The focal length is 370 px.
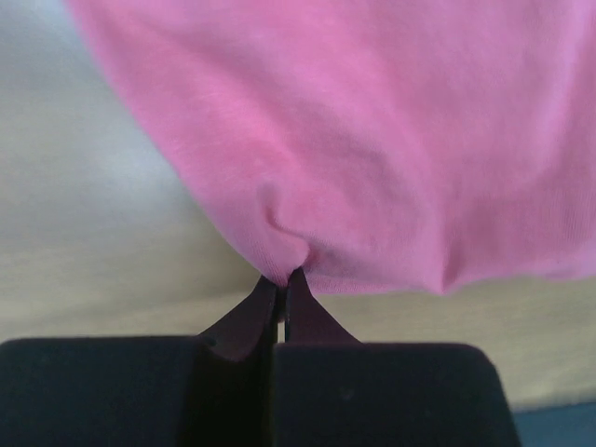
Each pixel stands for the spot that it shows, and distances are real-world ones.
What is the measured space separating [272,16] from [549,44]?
9.1cm

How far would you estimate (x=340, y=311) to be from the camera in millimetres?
173

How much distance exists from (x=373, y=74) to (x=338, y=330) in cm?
8.2

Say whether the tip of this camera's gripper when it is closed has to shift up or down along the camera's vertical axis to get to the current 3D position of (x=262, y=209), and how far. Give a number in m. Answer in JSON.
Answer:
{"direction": "up", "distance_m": 0.025}

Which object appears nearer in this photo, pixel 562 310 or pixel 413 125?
pixel 413 125

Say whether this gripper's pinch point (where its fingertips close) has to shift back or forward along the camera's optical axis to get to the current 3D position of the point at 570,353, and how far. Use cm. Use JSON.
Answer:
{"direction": "forward", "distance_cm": 6.2}

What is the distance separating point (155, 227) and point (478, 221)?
0.128 meters

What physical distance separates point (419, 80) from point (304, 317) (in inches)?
3.38

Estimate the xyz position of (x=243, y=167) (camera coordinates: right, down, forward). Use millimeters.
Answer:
(-19, -20, 122)

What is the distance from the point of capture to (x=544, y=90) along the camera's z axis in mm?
126

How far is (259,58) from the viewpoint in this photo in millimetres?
110

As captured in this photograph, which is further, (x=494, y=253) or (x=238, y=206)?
(x=494, y=253)

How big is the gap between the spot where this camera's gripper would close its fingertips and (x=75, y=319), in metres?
0.095

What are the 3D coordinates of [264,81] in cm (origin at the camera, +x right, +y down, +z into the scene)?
(-1.1, -4.6, 11.3)

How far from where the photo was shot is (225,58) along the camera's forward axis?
10.9 cm

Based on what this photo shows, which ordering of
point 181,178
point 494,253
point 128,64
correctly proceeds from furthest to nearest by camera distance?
point 494,253 → point 181,178 → point 128,64

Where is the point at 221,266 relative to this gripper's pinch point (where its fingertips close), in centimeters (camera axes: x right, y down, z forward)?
(-2.6, -0.3, 0.2)

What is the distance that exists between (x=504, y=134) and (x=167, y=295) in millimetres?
148

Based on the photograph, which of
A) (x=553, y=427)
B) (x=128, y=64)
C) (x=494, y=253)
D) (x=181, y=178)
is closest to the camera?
(x=128, y=64)

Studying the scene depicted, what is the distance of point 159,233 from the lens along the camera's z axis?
13.9 centimetres

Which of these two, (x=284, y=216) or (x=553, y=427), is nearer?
(x=284, y=216)

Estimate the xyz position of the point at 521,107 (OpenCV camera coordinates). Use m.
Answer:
(0.079, -0.043, 0.128)

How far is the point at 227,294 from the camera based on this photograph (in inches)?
6.26

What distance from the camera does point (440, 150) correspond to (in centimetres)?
13.3

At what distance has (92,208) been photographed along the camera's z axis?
0.430 ft

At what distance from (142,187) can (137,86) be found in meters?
0.036

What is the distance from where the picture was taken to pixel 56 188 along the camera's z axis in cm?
12.6
